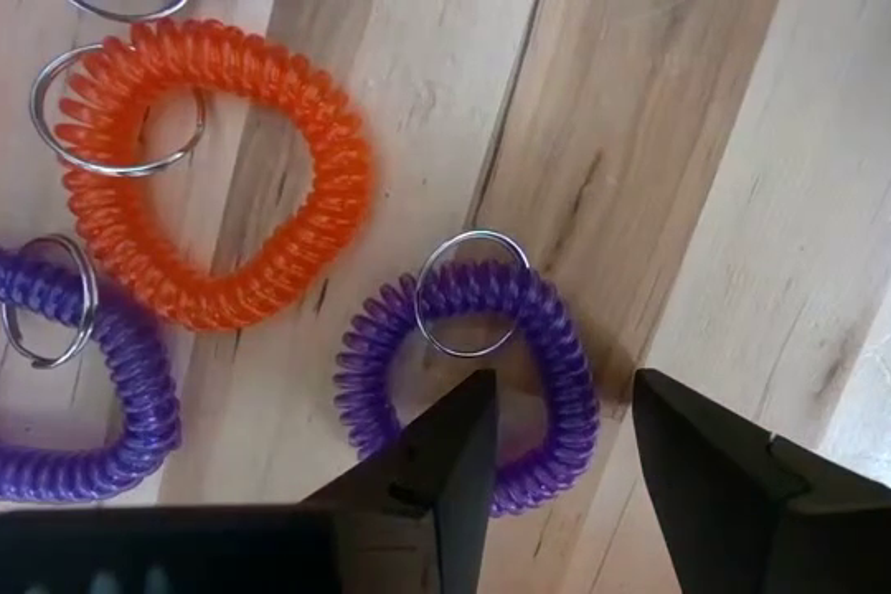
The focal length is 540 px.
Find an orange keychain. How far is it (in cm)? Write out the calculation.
Location: (200, 55)
Edges: (77, 222), (350, 110)
Apparent size = √((350 − 77)² + (222 − 110)²) = 295 px
True size ≈ 5.1 cm
Distance from the camera = focal length × true size ÷ apparent size = 540 × 5.1 ÷ 295 = 9.3 cm
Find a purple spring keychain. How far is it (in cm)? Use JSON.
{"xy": [474, 287], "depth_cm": 9.9}
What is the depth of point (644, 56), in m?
0.100
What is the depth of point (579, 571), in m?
0.119
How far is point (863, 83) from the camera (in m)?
0.103
